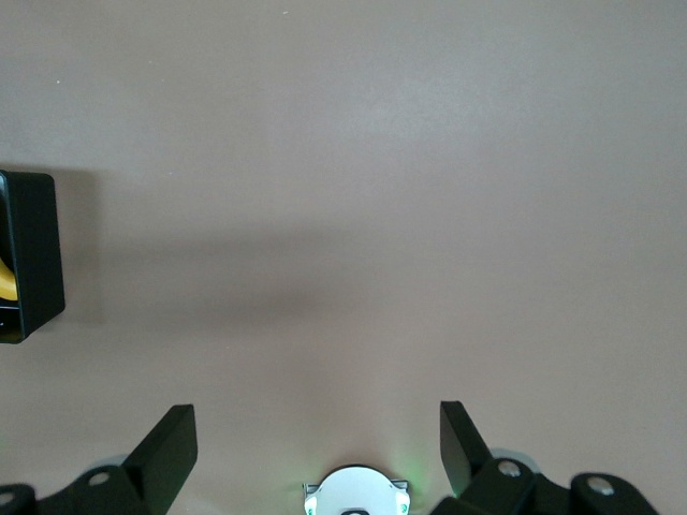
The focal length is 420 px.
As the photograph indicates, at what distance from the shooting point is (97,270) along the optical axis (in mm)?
659

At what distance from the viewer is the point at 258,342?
26.91 inches

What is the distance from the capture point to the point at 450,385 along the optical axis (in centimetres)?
69.5

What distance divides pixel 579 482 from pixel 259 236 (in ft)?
1.910

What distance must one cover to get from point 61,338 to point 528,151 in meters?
0.800

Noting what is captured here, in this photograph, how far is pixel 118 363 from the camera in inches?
27.38

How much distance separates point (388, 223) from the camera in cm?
63.3

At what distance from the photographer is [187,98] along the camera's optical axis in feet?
1.954

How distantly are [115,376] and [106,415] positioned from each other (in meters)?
0.081

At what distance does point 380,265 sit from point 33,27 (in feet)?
1.962

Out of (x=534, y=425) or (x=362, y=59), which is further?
(x=534, y=425)

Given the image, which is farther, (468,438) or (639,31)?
(639,31)

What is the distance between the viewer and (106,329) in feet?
2.237

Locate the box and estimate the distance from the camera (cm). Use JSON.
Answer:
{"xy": [27, 258], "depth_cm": 55.8}

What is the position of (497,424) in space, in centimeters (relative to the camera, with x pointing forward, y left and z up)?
(71.1, -26.0, -28.5)

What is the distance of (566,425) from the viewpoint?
70.9cm

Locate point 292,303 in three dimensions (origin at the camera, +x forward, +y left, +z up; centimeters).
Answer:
(66.6, 8.6, -7.0)

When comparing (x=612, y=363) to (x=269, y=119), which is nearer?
(x=269, y=119)
